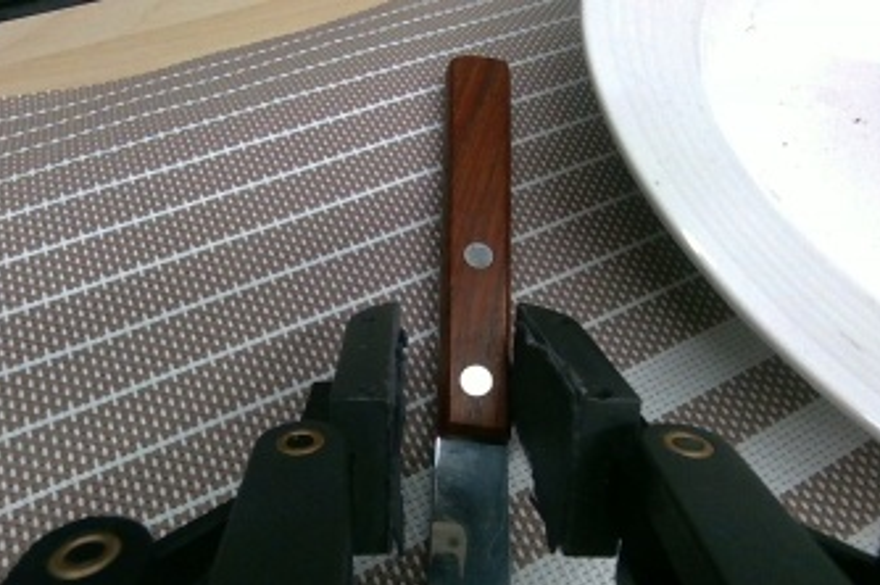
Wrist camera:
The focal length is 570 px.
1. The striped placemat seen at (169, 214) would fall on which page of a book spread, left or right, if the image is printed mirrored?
right
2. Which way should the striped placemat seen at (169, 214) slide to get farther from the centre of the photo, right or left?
left
